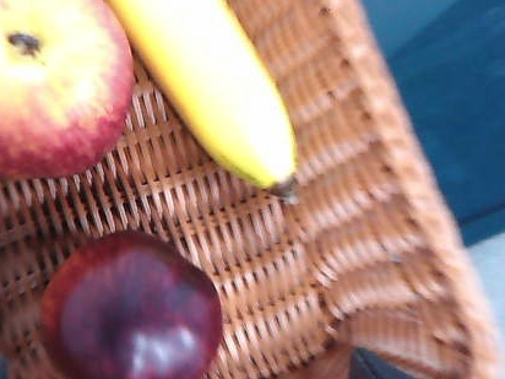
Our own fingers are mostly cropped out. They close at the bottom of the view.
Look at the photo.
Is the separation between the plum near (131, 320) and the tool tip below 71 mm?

Yes.

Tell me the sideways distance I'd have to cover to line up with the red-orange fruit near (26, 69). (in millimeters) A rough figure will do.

48 mm to the left.

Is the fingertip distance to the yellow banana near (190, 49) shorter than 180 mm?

Yes.

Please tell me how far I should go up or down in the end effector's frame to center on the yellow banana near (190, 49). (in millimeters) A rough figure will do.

63 mm up.

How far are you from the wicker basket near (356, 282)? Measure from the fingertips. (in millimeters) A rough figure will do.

126 mm.

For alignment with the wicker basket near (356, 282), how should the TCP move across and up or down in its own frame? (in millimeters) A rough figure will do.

70 mm to the right, 27 mm down.

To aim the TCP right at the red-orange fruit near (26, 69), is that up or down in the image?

Up.

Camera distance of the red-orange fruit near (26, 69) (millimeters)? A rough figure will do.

171 mm.

